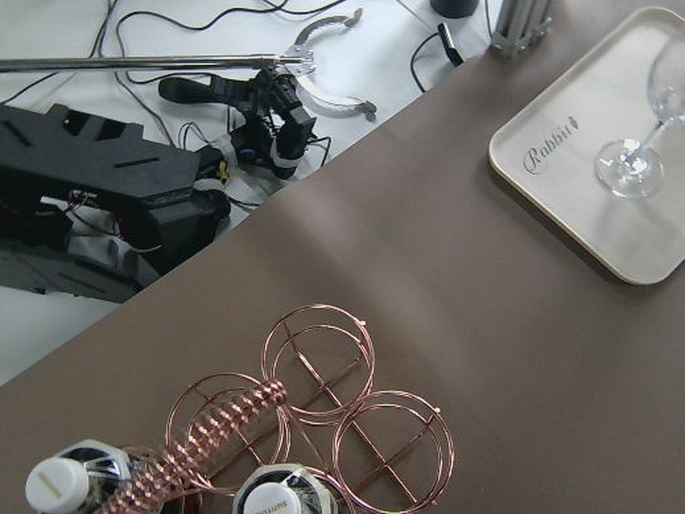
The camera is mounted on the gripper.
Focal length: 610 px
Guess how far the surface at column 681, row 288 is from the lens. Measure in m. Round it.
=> 0.60 m
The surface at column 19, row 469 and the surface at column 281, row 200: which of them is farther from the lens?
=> The surface at column 281, row 200
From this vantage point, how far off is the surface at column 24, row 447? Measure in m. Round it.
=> 0.56 m
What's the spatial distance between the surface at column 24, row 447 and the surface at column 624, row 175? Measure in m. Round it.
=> 0.65 m
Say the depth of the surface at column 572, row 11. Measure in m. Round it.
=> 0.74 m
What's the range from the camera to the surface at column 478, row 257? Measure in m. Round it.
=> 0.62 m
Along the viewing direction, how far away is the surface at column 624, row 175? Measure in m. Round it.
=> 0.65 m
